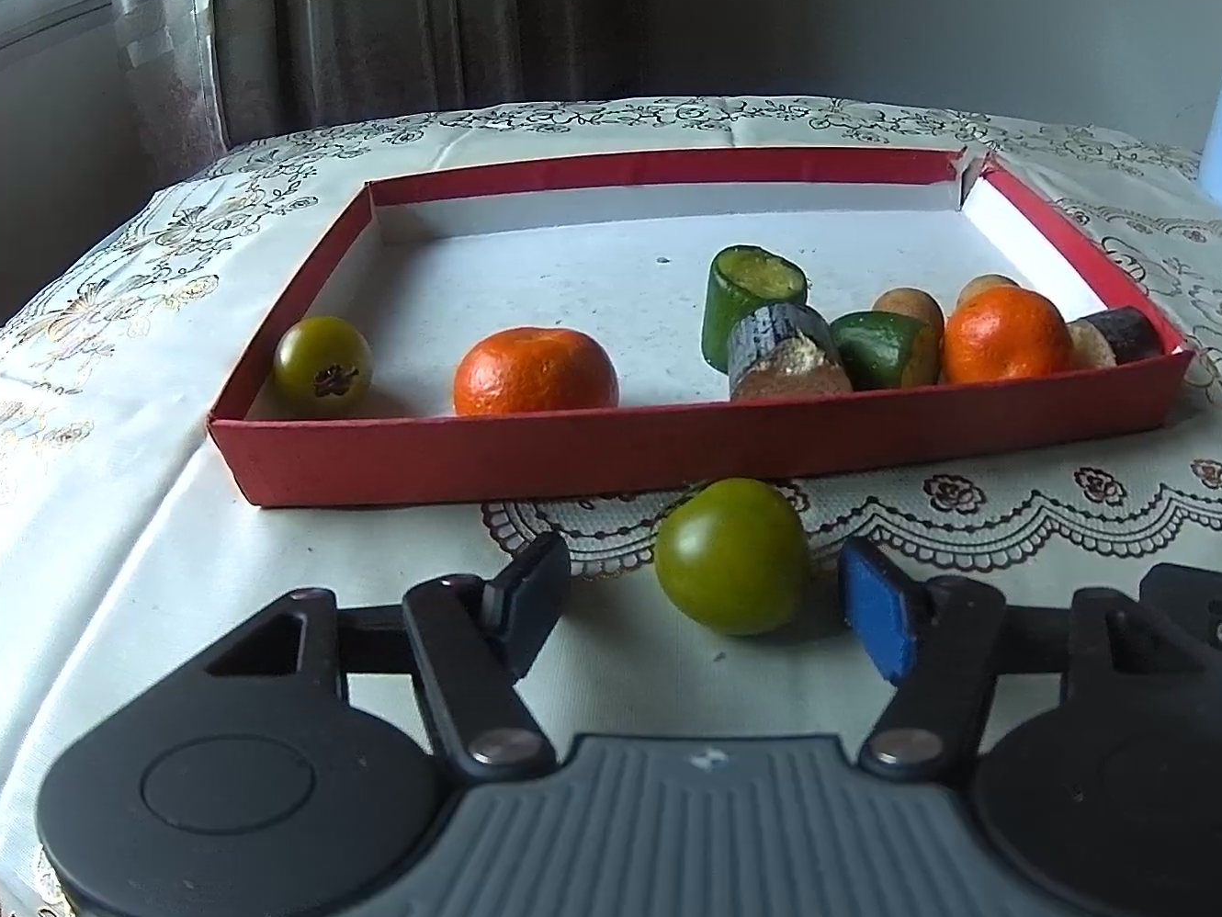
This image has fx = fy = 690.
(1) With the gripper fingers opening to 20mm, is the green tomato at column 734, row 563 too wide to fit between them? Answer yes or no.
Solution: yes
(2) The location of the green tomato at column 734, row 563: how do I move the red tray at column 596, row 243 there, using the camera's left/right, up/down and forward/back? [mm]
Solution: right by 55mm; down by 100mm; back by 166mm
